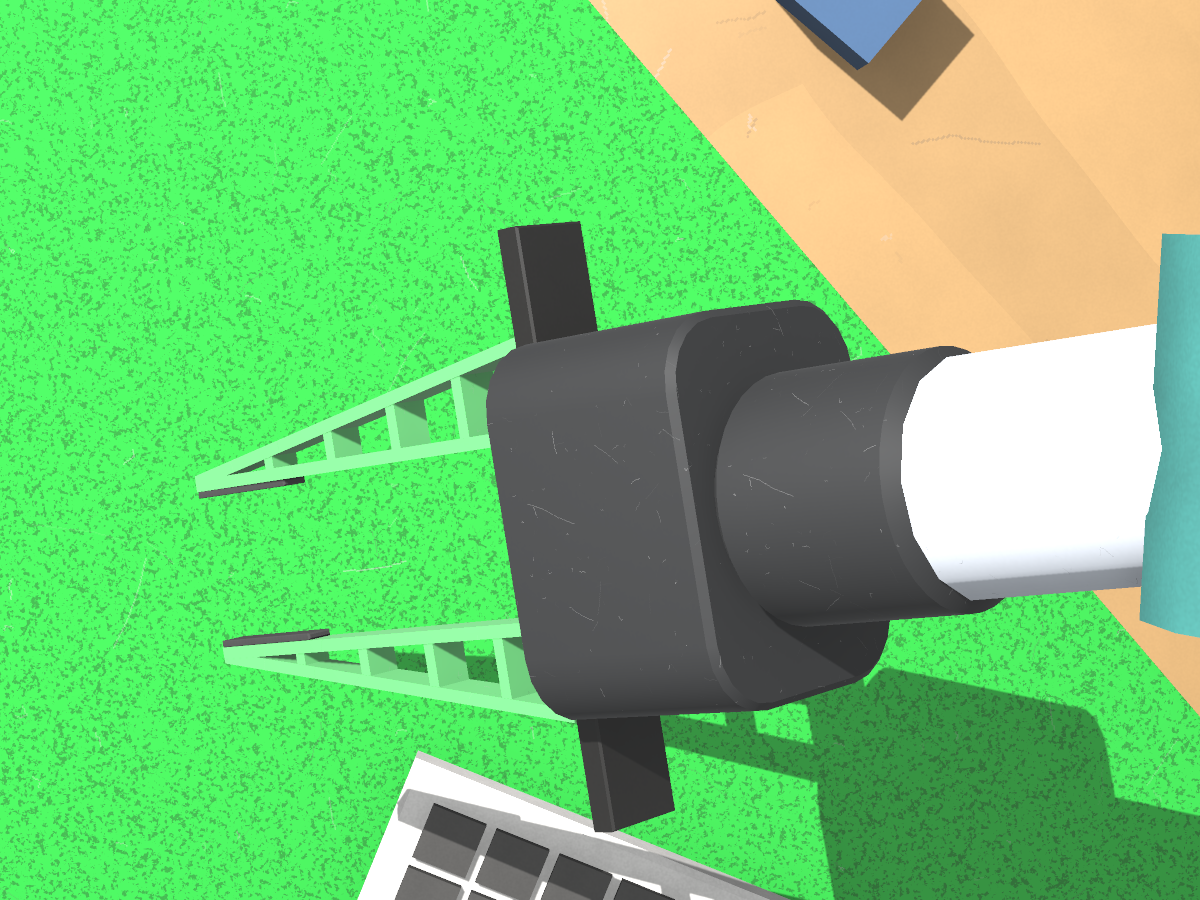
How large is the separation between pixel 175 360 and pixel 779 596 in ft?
0.962

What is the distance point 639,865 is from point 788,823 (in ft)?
0.150

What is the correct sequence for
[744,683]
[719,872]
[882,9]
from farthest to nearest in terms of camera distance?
[719,872], [882,9], [744,683]

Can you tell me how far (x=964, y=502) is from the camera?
0.440 m

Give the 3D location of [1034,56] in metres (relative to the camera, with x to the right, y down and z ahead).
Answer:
(0.121, -0.109, 0.711)

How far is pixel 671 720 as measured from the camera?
0.728 meters

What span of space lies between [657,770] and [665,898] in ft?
0.629

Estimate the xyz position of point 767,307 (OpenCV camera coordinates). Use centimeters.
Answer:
(3.3, -2.8, 49.7)

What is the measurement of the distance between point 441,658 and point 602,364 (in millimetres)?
103

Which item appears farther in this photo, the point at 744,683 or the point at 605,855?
the point at 605,855

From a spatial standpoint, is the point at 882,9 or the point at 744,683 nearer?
the point at 744,683

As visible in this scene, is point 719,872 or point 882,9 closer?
point 882,9

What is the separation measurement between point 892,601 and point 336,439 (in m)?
0.161

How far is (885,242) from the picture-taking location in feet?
2.348

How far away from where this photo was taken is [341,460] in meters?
0.571

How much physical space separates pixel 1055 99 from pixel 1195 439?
12.82 inches

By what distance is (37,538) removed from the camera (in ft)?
2.374

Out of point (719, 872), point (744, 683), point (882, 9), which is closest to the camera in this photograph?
point (744, 683)

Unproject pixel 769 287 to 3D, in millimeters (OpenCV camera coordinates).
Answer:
(48, -46, 717)

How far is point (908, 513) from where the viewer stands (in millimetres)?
449

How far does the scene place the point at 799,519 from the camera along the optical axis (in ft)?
1.513

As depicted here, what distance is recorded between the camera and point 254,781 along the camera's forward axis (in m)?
0.730

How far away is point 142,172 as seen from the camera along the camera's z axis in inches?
28.14
